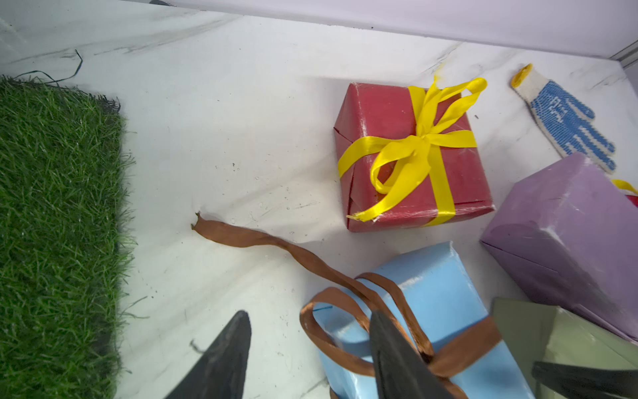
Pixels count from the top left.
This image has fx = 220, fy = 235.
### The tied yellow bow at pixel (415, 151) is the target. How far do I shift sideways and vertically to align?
Shift 93 mm right and 30 mm up.

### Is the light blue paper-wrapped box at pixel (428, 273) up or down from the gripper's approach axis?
Move the gripper down.

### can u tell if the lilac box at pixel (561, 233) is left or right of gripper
Pretty sure it's right.

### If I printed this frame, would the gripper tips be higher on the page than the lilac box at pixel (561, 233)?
No.

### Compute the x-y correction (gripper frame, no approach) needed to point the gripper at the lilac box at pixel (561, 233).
Go 248 mm right and 44 mm down.

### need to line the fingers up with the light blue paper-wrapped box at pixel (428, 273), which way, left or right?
Confirmed: right.

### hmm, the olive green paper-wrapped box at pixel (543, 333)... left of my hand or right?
I'd say right.

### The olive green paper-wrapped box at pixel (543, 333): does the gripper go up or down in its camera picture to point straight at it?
Needs to go down.

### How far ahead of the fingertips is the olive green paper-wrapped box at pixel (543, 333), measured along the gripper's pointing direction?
72 mm ahead.

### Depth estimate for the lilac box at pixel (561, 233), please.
Depth: 224 mm.

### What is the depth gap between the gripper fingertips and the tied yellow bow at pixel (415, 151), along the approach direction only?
Approx. 139 mm.

